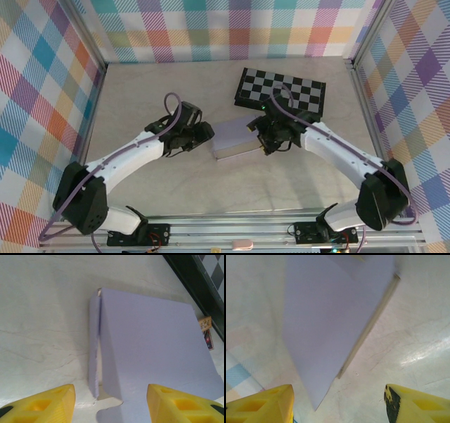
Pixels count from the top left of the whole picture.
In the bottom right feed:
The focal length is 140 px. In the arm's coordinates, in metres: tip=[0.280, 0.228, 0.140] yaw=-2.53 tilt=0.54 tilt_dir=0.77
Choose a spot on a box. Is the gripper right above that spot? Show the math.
Box: at (330, 308)
Going straight down, the gripper lands at: (386, 322)
Offset right in the image ≈ -0.089 m
Offset up in the image ≈ 0.007 m
Image right, in the arm's axes = (cos(yaw), sin(yaw)) = (cos(-2.53), sin(-2.53)) = (-0.819, -0.574)
Image up, in the arm's axes = (-sin(yaw), cos(yaw)) = (0.574, -0.819)
Move = offset right × image right + offset up × image up = -0.089 × (-0.819, -0.574) + 0.007 × (0.574, -0.819) = (0.077, 0.045) m
Target = tip + move = (0.280, 0.228) + (0.077, 0.045) = (0.357, 0.273) m
Distance to move = √(0.077² + 0.045²) = 0.089 m
Lined up (within 0.02 m)? 0.089 ≥ 0.02, so no
